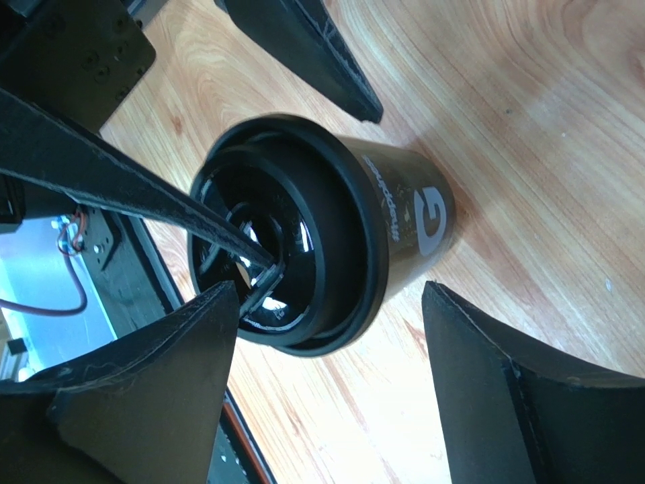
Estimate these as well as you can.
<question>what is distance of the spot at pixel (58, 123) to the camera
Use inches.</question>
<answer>4 inches</answer>
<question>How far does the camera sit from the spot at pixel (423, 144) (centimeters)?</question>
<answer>22 centimeters</answer>
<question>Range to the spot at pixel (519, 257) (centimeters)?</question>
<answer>20 centimeters</answer>
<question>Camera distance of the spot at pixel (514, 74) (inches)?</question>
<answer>7 inches</answer>
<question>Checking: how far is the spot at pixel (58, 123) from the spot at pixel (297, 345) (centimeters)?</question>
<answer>10 centimeters</answer>
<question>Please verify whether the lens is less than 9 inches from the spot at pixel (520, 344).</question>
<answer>yes</answer>
